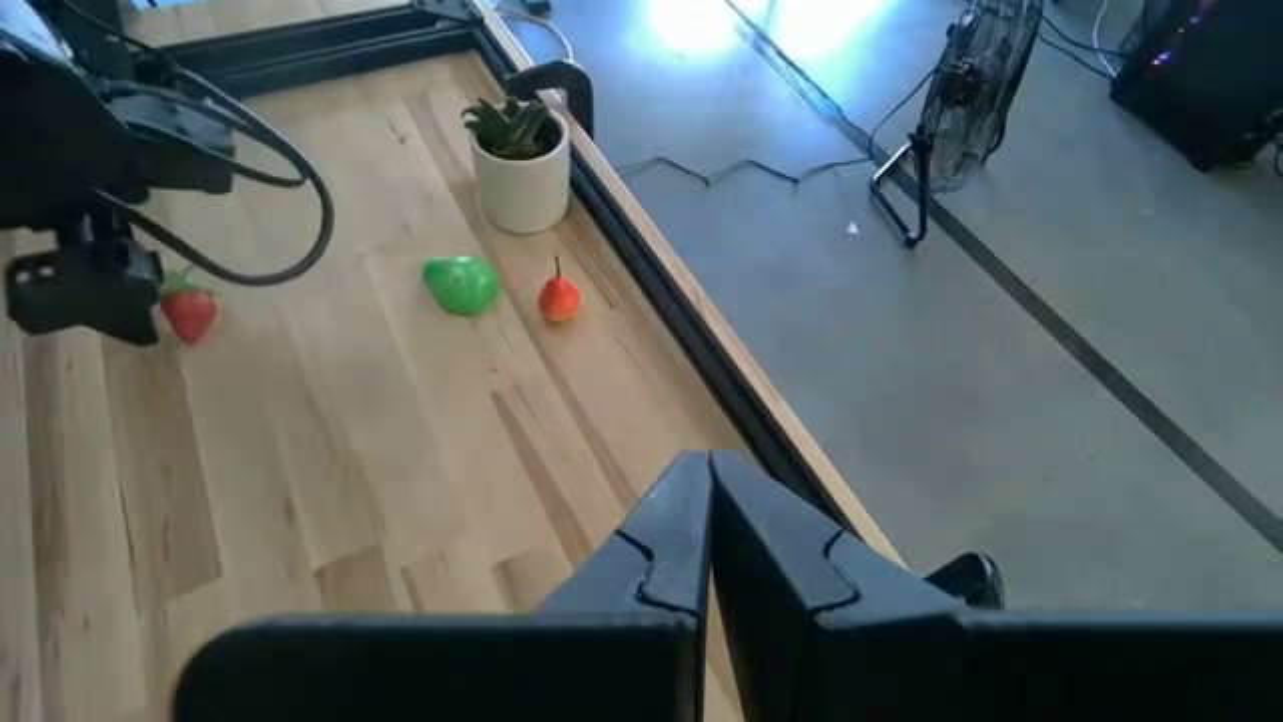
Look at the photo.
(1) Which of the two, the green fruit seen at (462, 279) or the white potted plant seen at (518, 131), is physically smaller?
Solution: The green fruit.
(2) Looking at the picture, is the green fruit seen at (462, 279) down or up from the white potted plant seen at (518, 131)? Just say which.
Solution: Down.
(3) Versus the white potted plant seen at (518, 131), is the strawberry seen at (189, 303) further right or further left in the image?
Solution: Left.
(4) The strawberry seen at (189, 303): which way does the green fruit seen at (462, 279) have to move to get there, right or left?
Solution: Left.
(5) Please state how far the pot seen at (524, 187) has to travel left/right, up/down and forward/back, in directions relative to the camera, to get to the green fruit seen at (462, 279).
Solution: Left: 4.3cm / down: 7.2cm / back: 1.4cm.
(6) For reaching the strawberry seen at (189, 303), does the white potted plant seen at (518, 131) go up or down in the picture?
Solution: Down.
